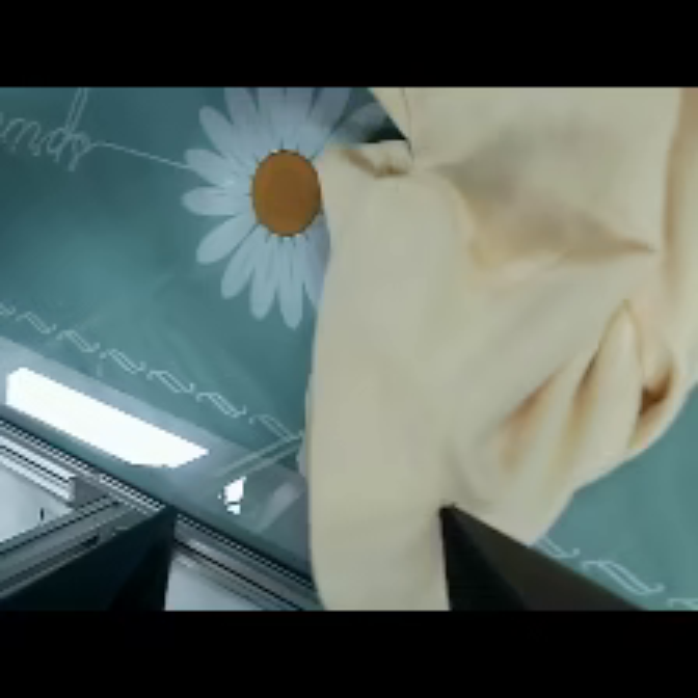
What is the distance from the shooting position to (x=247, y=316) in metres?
0.36

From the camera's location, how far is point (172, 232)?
1.209 feet

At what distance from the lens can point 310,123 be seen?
0.32 m

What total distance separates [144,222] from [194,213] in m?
0.03

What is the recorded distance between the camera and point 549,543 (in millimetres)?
307

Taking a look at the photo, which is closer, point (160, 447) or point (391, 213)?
point (391, 213)

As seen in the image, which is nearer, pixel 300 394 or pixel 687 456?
pixel 687 456

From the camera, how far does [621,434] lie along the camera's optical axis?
0.22 m

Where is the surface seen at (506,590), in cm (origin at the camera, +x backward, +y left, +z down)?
(-15.1, -4.3, 4.3)

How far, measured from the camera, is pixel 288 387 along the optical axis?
35.5cm

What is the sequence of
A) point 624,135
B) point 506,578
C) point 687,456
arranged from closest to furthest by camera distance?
point 506,578, point 624,135, point 687,456

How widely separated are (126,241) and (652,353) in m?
0.27

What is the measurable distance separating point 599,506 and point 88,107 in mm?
317

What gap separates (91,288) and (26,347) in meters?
0.07

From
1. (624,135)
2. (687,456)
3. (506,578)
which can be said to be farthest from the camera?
(687,456)

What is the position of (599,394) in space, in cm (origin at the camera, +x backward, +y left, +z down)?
(-21.5, -8.9, 0.1)

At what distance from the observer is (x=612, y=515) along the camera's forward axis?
293 mm

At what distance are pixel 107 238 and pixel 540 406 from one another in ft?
0.86

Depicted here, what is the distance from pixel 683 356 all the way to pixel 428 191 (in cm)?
9.4

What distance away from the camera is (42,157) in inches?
15.73

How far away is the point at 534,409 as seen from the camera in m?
0.22

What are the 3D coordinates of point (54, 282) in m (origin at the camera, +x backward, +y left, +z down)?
(-0.416, 0.144, -0.062)

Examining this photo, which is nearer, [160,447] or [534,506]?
[534,506]
